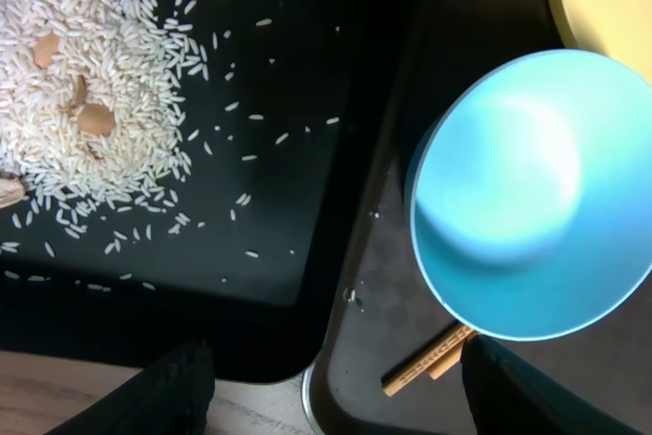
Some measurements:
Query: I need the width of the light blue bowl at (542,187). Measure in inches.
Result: About 4.7 in
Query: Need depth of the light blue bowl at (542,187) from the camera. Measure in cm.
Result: About 20.4 cm
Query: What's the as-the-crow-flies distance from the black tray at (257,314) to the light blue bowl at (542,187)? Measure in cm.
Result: About 16.2 cm
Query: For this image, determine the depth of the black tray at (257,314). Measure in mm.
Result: About 201 mm
